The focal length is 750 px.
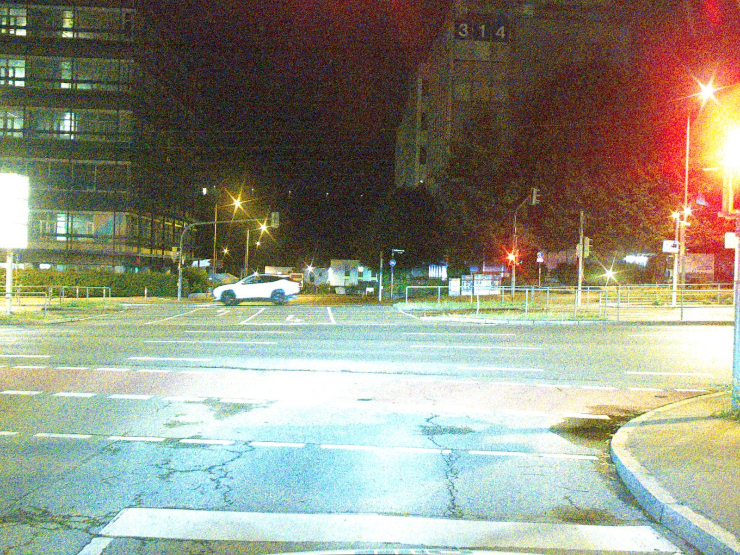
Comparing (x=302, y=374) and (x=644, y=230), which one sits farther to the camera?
(x=644, y=230)

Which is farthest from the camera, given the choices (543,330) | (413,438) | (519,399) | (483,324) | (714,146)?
(714,146)

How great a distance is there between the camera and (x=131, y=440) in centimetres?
693

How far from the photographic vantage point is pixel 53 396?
30.3 feet

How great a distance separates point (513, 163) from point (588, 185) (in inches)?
284

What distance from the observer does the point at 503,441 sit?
24.5 feet

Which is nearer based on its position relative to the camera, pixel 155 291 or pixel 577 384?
pixel 577 384

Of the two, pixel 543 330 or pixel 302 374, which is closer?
pixel 302 374

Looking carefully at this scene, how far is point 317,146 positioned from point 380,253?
28.7m

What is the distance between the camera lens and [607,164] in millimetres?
52453

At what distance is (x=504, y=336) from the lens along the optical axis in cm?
1930

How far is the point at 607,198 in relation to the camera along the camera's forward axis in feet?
169

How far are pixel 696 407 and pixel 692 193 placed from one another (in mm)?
46874

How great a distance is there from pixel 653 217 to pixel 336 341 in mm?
38133

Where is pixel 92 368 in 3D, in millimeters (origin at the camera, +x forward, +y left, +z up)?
(12227, 4528, -1410)

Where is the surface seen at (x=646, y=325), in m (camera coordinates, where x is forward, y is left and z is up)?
(22.43, -8.32, -1.37)

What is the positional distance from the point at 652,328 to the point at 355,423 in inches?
621

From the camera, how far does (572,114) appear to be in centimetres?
5421

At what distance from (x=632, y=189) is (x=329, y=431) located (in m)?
47.0

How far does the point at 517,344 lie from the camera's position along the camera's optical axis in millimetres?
17689

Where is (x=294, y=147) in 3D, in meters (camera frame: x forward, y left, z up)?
(31.01, 3.14, 5.13)

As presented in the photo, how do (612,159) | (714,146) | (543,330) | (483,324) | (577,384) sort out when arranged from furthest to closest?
(612,159) > (714,146) > (483,324) > (543,330) > (577,384)

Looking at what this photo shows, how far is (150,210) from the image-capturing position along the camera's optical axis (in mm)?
63590
